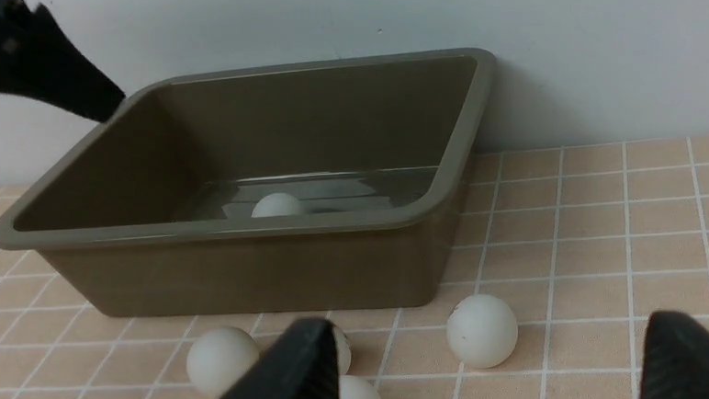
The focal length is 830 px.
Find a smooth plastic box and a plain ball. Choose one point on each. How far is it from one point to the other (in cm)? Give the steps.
Smooth plastic box: pixel (345, 133), depth ~ 67.2 cm
Plain ball: pixel (480, 324), depth ~ 44.8 cm
Difference in the image plane ~ 15.1 cm
Depth difference = 67.2 - 44.8 = 22.4 cm
Straight-line distance = sqrt(difference in the image plane**2 + depth difference**2) = sqrt(15.1**2 + 22.4**2) = 27.0 cm
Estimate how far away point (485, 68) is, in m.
0.598
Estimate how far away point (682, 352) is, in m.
0.100
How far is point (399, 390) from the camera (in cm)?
46.6
